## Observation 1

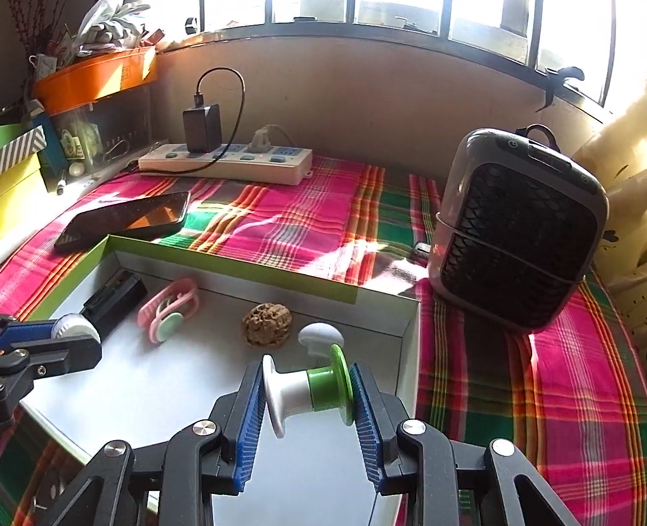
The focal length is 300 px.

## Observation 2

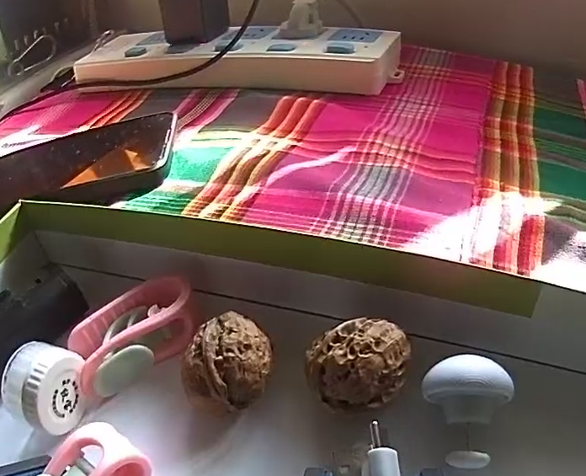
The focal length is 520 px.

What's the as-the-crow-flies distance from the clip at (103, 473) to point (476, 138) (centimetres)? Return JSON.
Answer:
{"estimate_cm": 25.0}
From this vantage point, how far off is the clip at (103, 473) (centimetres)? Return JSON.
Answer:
{"estimate_cm": 11.9}
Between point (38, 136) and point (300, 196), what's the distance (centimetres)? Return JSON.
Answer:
{"estimate_cm": 22.7}
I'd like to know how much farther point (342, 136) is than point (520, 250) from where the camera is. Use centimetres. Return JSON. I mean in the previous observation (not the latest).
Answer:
{"estimate_cm": 29.2}
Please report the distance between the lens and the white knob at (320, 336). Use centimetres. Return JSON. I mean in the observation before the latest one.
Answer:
{"estimate_cm": 15.9}
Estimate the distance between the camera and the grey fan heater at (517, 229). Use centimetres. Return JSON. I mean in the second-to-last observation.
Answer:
{"estimate_cm": 16.0}
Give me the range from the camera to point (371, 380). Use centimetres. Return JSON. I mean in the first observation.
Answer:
{"estimate_cm": 9.9}
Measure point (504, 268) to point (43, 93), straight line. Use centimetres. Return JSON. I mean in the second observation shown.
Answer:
{"estimate_cm": 43.3}
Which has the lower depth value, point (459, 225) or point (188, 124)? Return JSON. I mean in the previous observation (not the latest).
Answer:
{"estimate": "point (459, 225)"}
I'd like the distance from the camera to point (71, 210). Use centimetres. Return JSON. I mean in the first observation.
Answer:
{"estimate_cm": 31.1}
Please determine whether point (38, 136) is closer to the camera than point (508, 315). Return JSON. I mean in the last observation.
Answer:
{"estimate": false}
